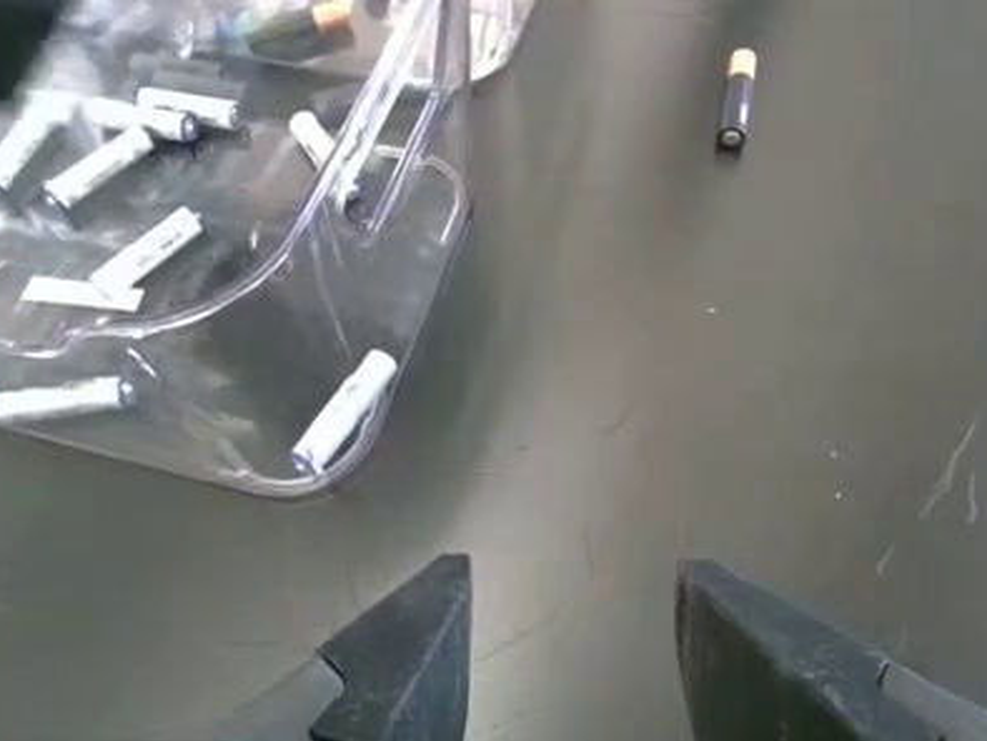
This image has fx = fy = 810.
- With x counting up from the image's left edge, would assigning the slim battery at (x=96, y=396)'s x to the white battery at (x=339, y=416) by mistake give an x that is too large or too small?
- too small
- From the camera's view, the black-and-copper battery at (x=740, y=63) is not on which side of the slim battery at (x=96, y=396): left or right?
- left
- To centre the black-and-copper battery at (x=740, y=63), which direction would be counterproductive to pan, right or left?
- left
